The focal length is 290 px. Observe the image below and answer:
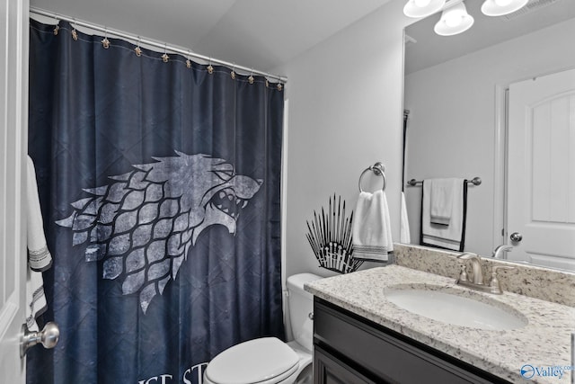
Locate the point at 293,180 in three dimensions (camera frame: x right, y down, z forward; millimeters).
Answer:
(40, -80, 2010)

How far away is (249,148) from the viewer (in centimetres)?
190

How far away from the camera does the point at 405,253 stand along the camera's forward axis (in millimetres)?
1301

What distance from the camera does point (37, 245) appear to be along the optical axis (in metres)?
1.05

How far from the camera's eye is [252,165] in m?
1.91

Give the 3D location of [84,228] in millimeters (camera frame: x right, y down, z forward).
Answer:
(-964, 175, 1397)

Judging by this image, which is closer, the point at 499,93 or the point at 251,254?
the point at 499,93

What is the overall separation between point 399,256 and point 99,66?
1689 millimetres

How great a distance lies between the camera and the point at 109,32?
4.82 feet

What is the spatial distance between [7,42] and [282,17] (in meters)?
1.47

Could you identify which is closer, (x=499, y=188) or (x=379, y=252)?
(x=499, y=188)

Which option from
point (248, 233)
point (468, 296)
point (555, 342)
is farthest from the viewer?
point (248, 233)

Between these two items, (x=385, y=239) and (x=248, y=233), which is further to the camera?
(x=248, y=233)

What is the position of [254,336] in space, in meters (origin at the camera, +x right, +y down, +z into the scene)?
(-0.21, 0.93, 1.89)

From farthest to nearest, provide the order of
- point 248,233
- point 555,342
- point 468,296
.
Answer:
point 248,233, point 468,296, point 555,342

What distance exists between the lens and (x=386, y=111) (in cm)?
142

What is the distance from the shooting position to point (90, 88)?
142 cm

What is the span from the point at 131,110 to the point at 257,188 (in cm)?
83

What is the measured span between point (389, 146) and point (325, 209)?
538mm

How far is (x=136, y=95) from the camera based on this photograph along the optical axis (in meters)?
1.52

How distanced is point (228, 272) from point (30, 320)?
95 centimetres

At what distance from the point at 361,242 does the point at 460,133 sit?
2.04 feet

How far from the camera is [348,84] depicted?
161 centimetres
